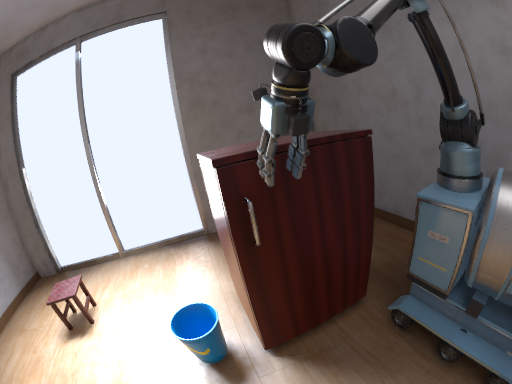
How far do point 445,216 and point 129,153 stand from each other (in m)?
2.16

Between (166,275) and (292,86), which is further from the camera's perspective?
(166,275)

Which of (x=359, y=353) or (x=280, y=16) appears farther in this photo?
(x=280, y=16)

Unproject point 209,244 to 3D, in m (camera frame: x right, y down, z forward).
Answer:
(-0.413, 0.466, 1.800)

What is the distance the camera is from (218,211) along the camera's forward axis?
0.69m

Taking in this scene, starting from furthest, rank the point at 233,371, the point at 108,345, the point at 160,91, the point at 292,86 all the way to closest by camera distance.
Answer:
1. the point at 160,91
2. the point at 108,345
3. the point at 233,371
4. the point at 292,86

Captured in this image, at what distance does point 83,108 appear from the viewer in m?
1.37

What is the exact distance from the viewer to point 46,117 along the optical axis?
123.7cm

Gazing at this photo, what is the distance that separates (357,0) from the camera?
1.01 meters

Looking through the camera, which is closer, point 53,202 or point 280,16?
point 53,202

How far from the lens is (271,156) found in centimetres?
37.8

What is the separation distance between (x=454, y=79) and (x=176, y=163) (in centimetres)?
199.5

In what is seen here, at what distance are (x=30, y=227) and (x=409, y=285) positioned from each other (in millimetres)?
3104

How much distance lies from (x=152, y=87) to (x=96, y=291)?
72.30 inches

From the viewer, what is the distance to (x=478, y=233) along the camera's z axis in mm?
351

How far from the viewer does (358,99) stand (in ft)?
4.86

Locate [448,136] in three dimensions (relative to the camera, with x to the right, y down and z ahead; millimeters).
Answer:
(661, -190, 490)

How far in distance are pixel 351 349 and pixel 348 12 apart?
86.69 inches

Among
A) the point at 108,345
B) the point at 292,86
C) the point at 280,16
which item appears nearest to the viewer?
the point at 292,86

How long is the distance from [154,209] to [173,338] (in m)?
1.29

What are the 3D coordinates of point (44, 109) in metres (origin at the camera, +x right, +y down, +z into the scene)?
(-2.096, -0.818, 1.206)

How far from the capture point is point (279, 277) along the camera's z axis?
636 millimetres

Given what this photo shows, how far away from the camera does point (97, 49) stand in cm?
129.1
